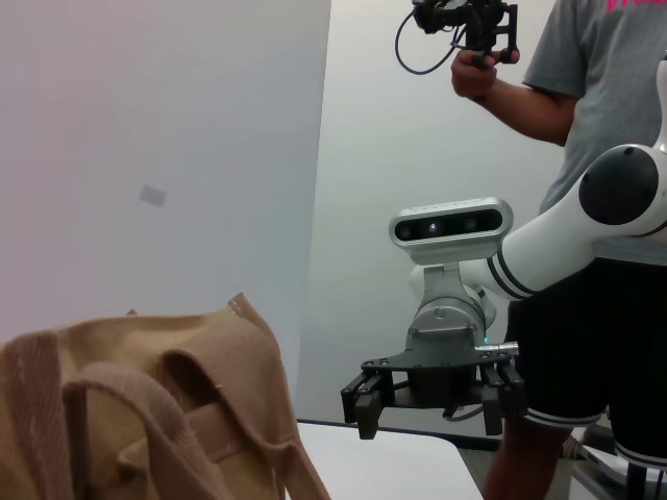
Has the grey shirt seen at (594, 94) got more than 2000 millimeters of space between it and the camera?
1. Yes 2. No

2

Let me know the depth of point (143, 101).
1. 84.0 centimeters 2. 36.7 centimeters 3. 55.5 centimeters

1

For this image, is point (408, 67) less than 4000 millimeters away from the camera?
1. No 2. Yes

2

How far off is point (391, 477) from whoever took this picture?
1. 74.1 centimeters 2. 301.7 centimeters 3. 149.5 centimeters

1

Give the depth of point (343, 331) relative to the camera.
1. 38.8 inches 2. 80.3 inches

2

